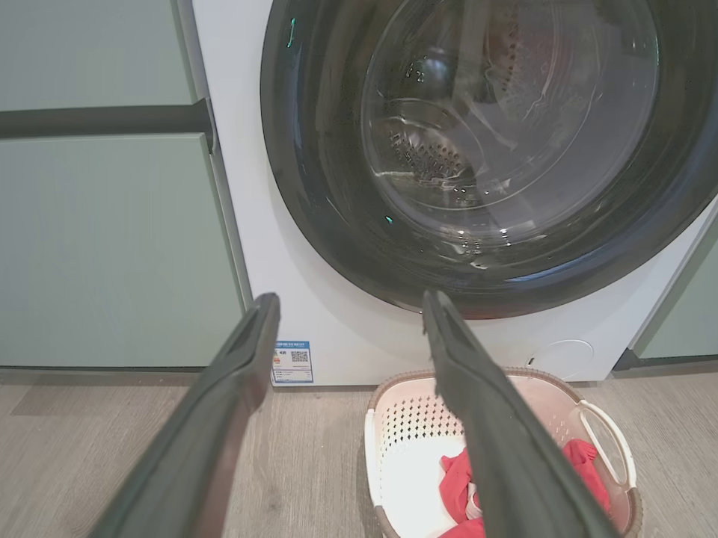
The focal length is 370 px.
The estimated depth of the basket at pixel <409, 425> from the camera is 22.7 in.
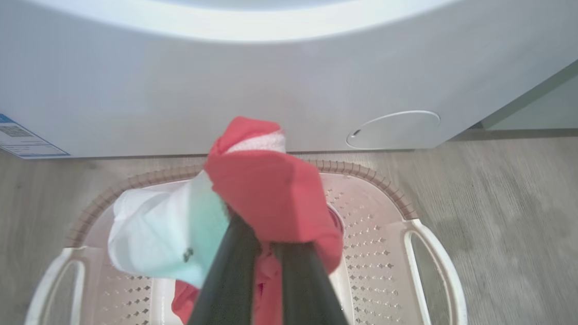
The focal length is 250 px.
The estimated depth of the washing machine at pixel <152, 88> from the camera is 7.7 in.
